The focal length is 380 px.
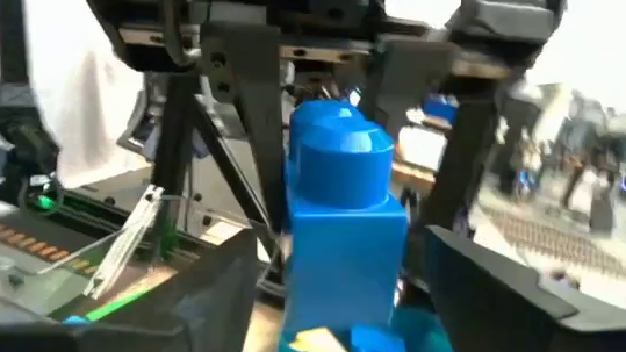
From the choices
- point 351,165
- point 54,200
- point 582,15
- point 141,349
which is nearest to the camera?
point 141,349

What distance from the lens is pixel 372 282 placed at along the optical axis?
0.102 meters

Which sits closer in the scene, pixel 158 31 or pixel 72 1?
pixel 158 31

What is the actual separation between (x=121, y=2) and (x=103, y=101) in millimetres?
2750

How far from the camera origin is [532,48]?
16.4 centimetres

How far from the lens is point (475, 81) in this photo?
18.6 centimetres

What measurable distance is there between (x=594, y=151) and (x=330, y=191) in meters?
3.881

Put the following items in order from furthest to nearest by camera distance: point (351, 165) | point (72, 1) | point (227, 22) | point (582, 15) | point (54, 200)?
point (582, 15) > point (72, 1) > point (54, 200) > point (227, 22) > point (351, 165)

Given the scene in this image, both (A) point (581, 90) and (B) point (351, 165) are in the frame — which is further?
(A) point (581, 90)

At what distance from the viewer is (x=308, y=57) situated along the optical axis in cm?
16.1

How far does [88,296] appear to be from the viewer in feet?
1.333

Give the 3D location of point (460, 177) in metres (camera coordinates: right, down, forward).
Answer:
(0.158, 0.001, 0.409)

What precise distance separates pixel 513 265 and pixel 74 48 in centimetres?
271.0

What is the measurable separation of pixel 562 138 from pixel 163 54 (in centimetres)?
374.5

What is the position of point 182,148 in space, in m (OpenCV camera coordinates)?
(-0.167, -0.035, 0.480)

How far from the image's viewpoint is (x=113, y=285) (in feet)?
1.389

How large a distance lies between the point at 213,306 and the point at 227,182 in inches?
16.45

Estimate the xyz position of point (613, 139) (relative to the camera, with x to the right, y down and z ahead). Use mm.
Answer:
(2460, -293, 3145)

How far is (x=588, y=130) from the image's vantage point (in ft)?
10.401

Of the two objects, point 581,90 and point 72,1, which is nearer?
point 72,1

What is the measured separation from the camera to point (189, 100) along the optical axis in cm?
46.1

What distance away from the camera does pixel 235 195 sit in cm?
47.4

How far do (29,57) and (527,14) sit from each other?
613mm
